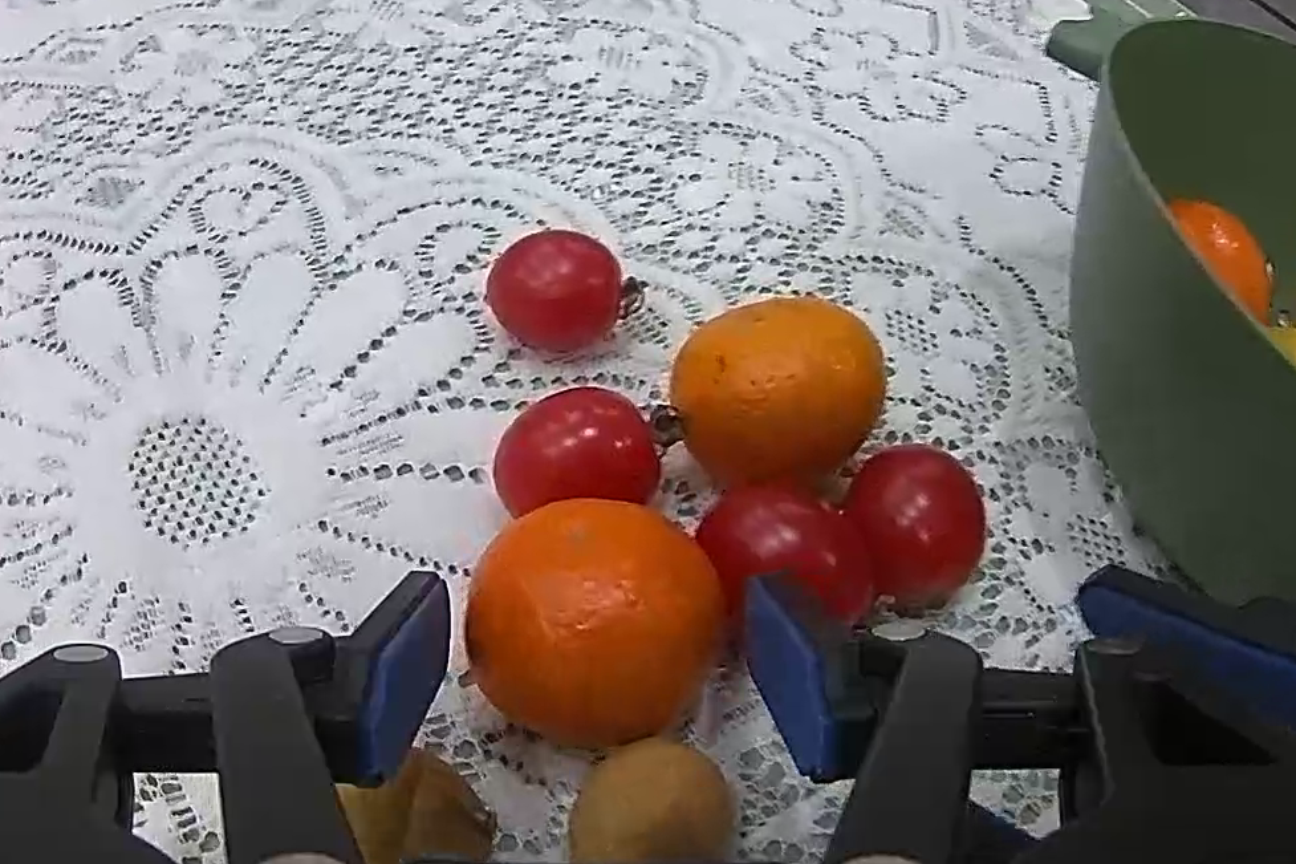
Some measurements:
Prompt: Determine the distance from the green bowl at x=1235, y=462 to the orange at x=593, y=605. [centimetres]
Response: 12.4

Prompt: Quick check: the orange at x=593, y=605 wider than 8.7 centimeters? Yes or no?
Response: no

